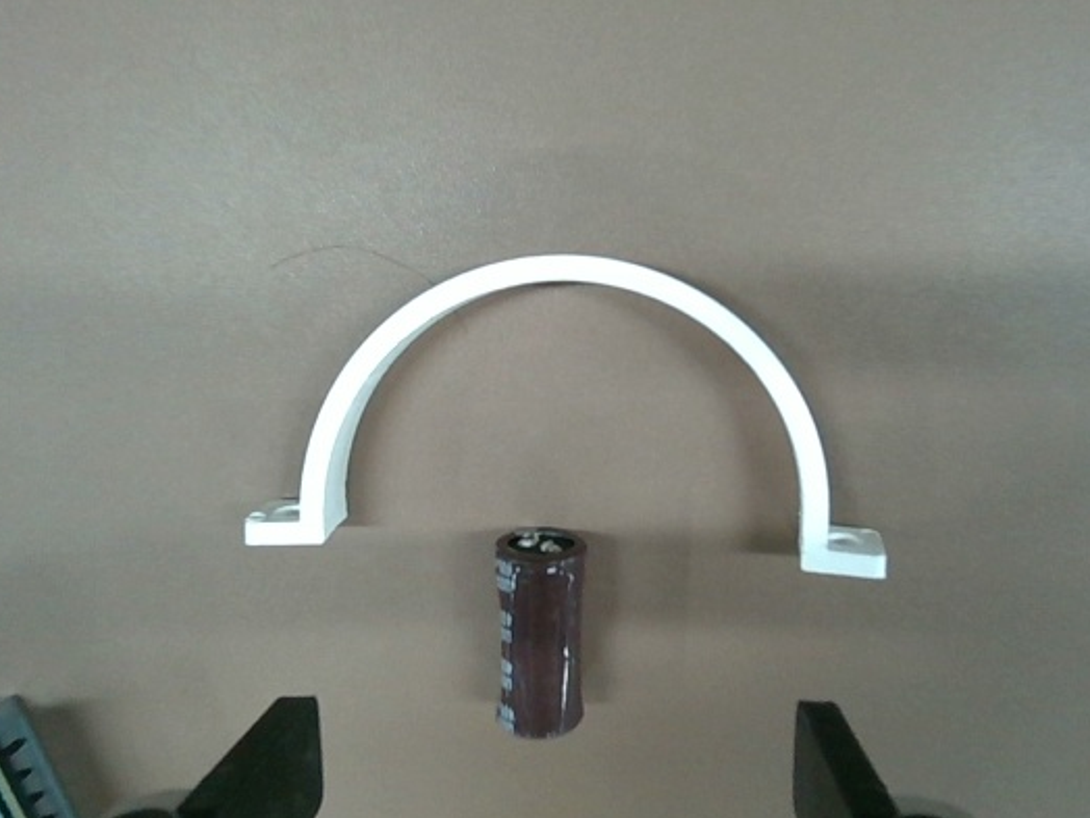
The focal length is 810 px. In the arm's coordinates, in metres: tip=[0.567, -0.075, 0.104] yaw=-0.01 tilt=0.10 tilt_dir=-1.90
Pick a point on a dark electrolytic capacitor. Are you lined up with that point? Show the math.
Dark electrolytic capacitor: at (539, 560)
Where the gripper would land: (583, 586)
Error right in the image ~ -0.013 m
Error up in the image ~ 0.010 m
Image right, in the arm's axes = (cos(yaw), sin(yaw)) = (cos(-0.01), sin(-0.01)) = (1.000, -0.010)
Image up, in the arm's axes = (-sin(yaw), cos(yaw)) = (0.010, 1.000)
Move = error right * image right + error up * image up = -0.013 * (1.000, -0.010) + 0.010 * (0.010, 1.000) = (-0.013, 0.010) m
Goal = tip + move = (0.567, -0.075) + (-0.013, 0.010) = (0.554, -0.065) m
Length of the move = sqrt((-0.013)**2 + 0.010**2) = 0.016 m
Lined up (within 0.02 m)? 0.016 < 0.02, so yes
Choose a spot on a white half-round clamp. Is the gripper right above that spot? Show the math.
White half-round clamp: at (290, 523)
Where the gripper would land: (583, 586)
Error right in the image ~ -0.090 m
Error up in the image ~ 0.022 m
Image right, in the arm's axes = (cos(yaw), sin(yaw)) = (cos(-0.01), sin(-0.01)) = (1.000, -0.010)
Image up, in the arm's axes = (-sin(yaw), cos(yaw)) = (0.010, 1.000)
Move = error right * image right + error up * image up = -0.090 * (1.000, -0.010) + 0.022 * (0.010, 1.000) = (-0.090, 0.023) m
Goal = tip + move = (0.567, -0.075) + (-0.090, 0.023) = (0.477, -0.052) m
Length of the move = sqrt((-0.090)**2 + 0.023**2) = 0.093 m
Lined up (within 0.02 m)? 0.093 >= 0.02, so no
